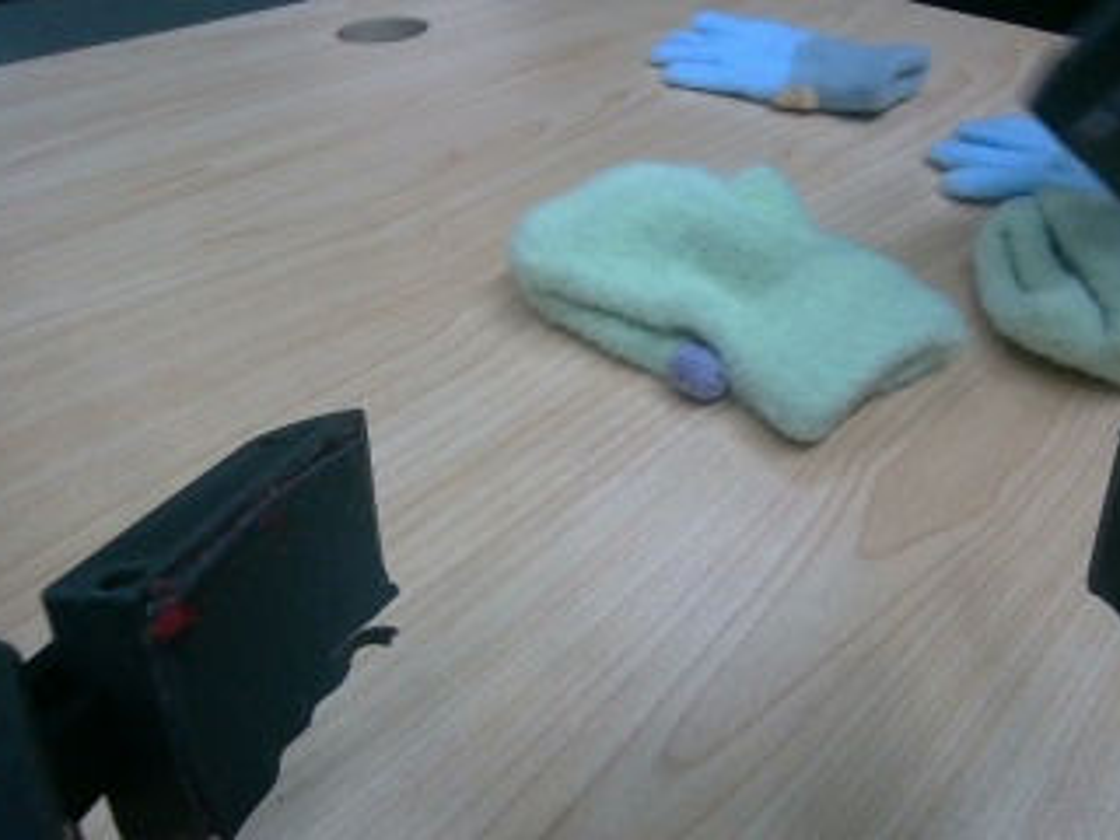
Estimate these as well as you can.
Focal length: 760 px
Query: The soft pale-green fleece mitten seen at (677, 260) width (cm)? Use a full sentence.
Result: A grasp on the soft pale-green fleece mitten seen at (677, 260) requires a jaw opening of about 10.6 cm.
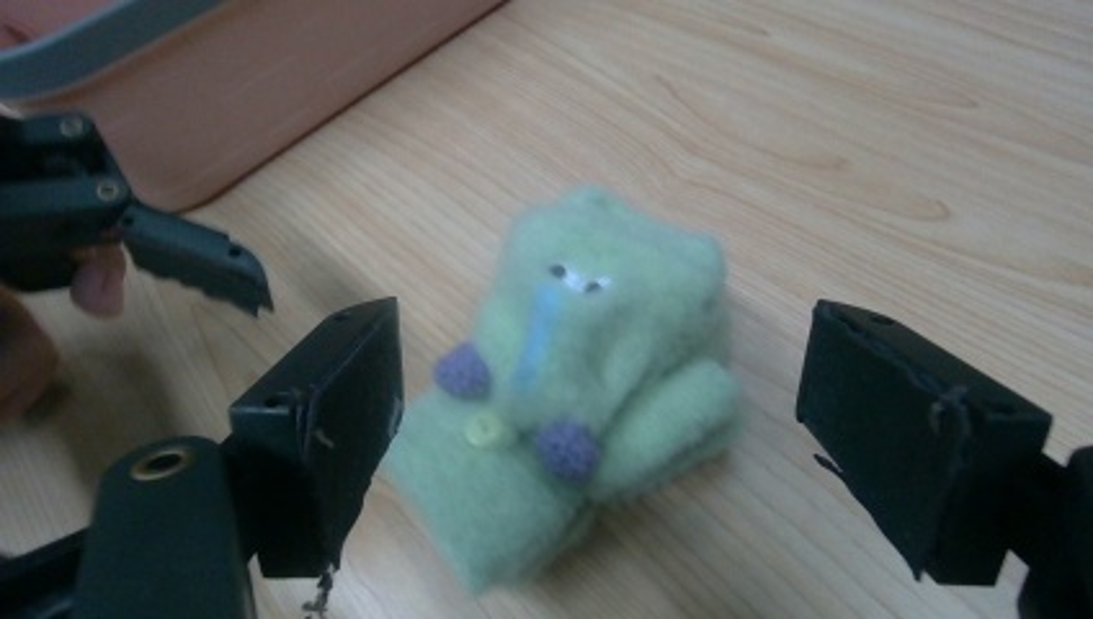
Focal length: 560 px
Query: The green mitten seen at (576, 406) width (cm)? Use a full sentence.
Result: A grasp on the green mitten seen at (576, 406) requires a jaw opening of about 7.4 cm.
